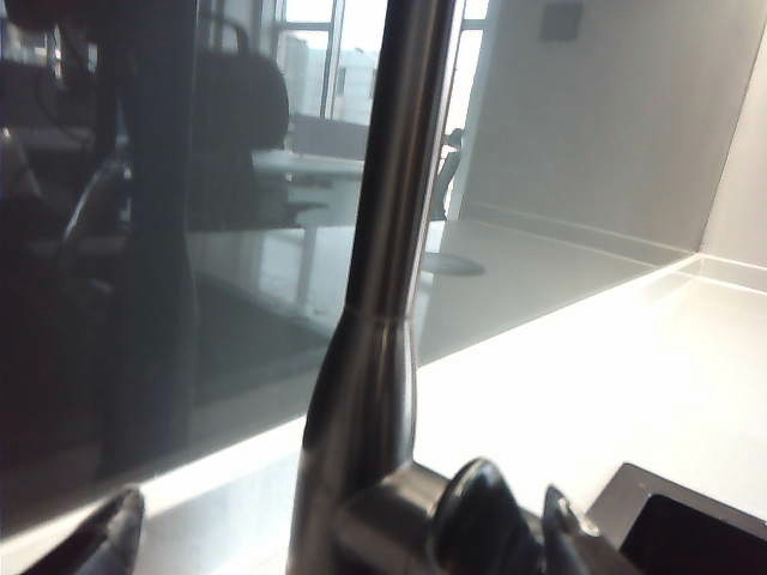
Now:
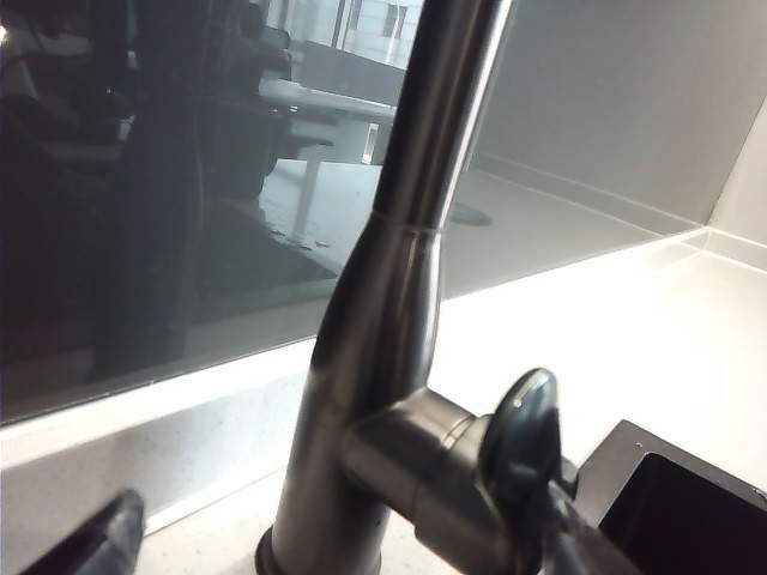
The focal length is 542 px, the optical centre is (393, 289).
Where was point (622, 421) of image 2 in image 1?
[624, 464]
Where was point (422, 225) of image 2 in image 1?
[391, 315]
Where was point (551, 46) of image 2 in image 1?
[514, 113]
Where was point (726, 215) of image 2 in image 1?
[716, 240]
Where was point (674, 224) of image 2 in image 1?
[666, 254]
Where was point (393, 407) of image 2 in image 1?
[382, 483]
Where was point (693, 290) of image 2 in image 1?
[692, 317]
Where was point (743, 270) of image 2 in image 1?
[742, 291]
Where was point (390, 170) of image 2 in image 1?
[357, 268]
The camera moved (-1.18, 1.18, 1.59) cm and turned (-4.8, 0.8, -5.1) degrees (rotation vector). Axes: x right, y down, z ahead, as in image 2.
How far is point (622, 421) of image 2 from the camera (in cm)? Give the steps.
Match in image 1: (624, 464)
Lens distortion: small
Without the rotation = (624, 464) rotated by (4.8, -0.8, 5.1) degrees = (596, 433)
Parallax in x = 596 − 622 = -26 px
Pixels from centre = 596 − 393 = 203 px
Depth = (focal length × move right − pixels from centre × move ahead) ÷ parallax = (542 × (-1.18) − 203 × 1.59) ÷ (-26) = (-639.56 − 322.77) ÷ (-26) = -962.33 ÷ (-26) = 37.0 cm
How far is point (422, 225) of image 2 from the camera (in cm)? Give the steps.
Match in image 1: (391, 315)
Lens distortion: small
Without the rotation = (391, 315) rotated by (4.8, -0.8, 5.1) degrees = (383, 269)
Parallax in y = 269 − 225 = 44 px
Pixels from centre = 269 − 289 = -20 px
Depth = (focal length × move down − pixels from centre × move ahead) ÷ parallax = (542 × 1.18 − (-20) × 1.59) ÷ 44 = (639.56 − (-31.8)) ÷ 44 = 671.36 ÷ 44 = 15.3 cm
